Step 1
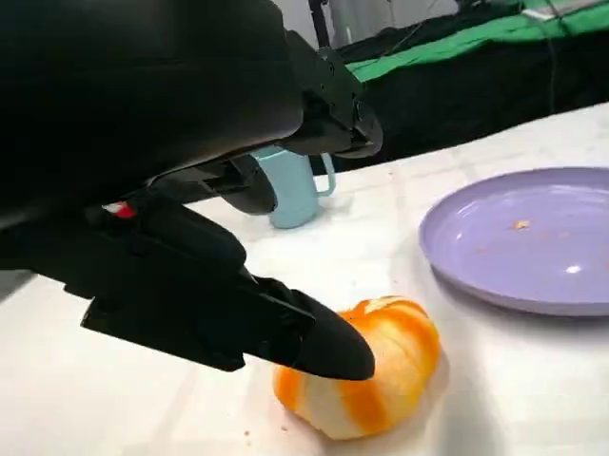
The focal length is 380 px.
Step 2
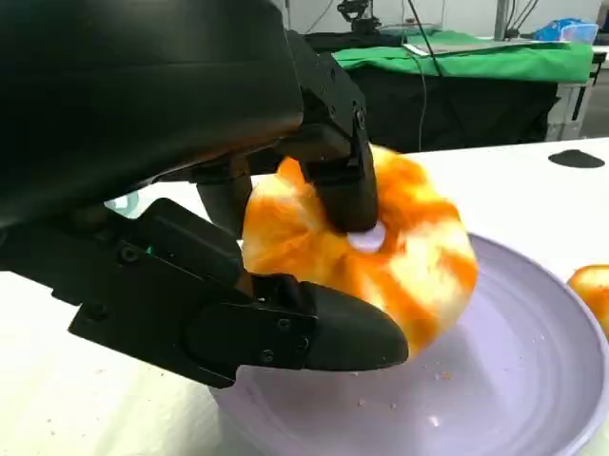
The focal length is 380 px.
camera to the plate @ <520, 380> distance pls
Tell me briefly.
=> 18.3 centimeters or so.
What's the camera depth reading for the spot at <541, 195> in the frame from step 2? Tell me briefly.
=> It's about 37.8 centimeters away.
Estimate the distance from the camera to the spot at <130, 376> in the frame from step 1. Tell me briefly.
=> 30.6 centimeters from the camera.
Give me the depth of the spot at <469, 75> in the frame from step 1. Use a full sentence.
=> The spot at <469, 75> in the frame from step 1 sits about 77.4 centimeters away.
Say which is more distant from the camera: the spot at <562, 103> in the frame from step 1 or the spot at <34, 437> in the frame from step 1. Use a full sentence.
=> The spot at <562, 103> in the frame from step 1 is the more distant one.
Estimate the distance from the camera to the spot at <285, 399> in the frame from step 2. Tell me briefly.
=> Approximately 18.2 centimeters.
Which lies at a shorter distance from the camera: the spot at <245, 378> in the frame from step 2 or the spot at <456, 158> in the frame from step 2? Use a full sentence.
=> The spot at <245, 378> in the frame from step 2 is closer to the camera.
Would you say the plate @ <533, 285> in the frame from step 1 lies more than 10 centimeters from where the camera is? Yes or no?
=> yes
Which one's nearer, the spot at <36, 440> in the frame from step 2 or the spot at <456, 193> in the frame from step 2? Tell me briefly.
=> That's the spot at <36, 440> in the frame from step 2.
